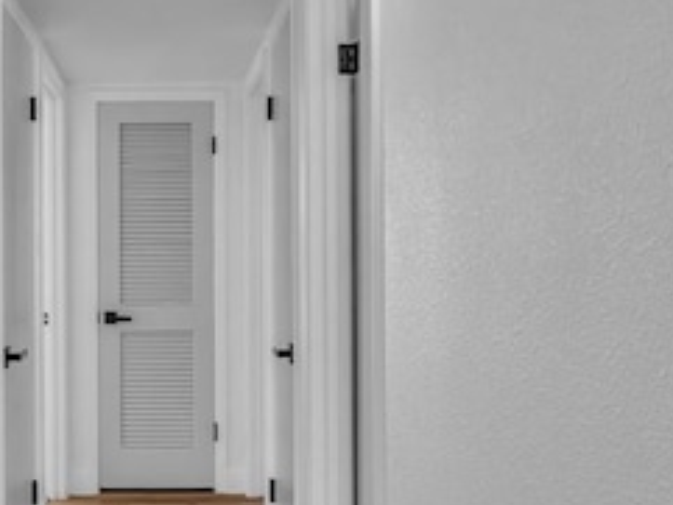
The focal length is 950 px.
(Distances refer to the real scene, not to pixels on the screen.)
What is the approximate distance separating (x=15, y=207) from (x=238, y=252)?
1747mm

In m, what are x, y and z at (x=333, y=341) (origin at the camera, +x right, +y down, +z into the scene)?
(-0.02, 0.26, 2.78)

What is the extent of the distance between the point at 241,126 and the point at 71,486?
2001mm

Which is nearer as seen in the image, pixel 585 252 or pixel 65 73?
pixel 585 252

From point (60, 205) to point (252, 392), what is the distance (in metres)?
1.31

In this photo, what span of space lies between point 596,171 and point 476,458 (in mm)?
498

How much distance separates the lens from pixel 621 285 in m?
0.93

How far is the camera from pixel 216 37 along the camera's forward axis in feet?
12.6

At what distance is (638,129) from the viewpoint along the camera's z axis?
2.94 feet

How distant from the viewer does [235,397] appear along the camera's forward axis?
15.8 ft

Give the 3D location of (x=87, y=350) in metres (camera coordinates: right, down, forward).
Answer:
(-1.26, 0.50, 4.70)

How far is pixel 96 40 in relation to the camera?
3773 mm

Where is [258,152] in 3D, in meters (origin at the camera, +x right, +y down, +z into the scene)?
(-0.39, -0.49, 4.62)

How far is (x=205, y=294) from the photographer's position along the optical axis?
4792 millimetres

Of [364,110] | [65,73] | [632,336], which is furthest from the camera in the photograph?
[65,73]

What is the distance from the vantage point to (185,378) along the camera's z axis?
4.80 meters

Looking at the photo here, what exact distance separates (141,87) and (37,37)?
3.72 feet

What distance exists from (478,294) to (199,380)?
366cm

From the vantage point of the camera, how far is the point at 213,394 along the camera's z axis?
4802 mm

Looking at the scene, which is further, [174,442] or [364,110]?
[174,442]

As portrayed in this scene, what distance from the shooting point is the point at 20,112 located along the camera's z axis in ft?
10.7

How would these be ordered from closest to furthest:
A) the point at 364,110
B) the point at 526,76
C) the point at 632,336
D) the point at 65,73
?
the point at 632,336
the point at 526,76
the point at 364,110
the point at 65,73

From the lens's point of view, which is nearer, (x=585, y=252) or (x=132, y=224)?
(x=585, y=252)
